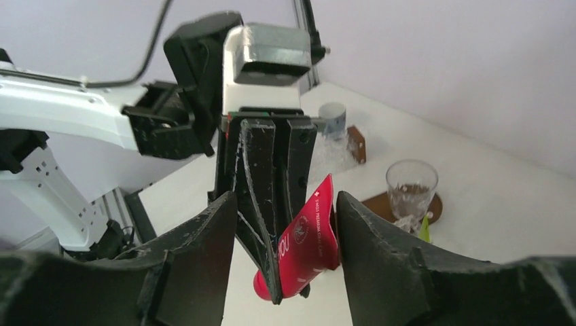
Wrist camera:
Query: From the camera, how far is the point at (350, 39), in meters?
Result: About 0.831 m
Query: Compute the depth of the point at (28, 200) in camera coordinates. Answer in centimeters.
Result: About 41.2 cm
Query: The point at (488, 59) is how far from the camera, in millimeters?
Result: About 563 mm
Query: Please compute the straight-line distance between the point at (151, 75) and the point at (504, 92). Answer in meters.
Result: About 0.813 m
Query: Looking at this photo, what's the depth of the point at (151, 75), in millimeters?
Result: About 758 mm
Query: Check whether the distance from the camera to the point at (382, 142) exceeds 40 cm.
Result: Yes
